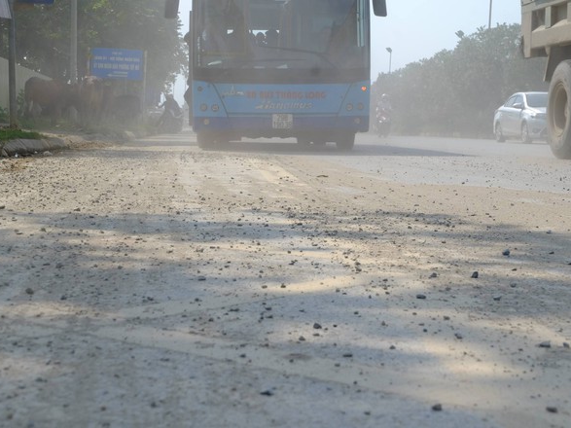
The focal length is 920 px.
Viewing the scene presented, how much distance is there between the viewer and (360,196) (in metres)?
8.60

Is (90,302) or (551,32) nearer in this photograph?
(90,302)

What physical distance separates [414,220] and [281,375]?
157 inches

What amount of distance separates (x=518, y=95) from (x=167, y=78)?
5008cm

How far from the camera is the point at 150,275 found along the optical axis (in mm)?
4513

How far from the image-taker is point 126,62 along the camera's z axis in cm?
4869

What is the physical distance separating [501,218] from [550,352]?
3832mm

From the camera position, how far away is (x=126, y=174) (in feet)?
34.9

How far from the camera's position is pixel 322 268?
478cm

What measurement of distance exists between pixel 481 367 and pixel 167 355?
3.47ft

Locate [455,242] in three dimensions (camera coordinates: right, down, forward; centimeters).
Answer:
(106, 18, 575)

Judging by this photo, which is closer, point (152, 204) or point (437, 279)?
point (437, 279)

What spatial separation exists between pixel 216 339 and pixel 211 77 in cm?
1474

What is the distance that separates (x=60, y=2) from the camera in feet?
118

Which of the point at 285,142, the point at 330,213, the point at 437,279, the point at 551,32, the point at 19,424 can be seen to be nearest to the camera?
the point at 19,424

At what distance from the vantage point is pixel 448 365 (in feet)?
10.1

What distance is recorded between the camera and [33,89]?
2911 centimetres

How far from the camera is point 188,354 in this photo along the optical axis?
3175 millimetres

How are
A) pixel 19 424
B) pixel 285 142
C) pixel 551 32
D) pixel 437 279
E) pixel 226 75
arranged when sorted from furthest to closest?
pixel 285 142
pixel 226 75
pixel 551 32
pixel 437 279
pixel 19 424

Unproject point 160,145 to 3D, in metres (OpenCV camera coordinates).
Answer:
(-3.03, -1.66, 22.31)

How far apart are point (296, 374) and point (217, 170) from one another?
28.1ft

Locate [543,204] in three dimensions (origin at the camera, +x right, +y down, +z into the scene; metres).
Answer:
(2.25, -0.08, 8.04)

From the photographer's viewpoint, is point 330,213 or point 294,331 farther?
point 330,213
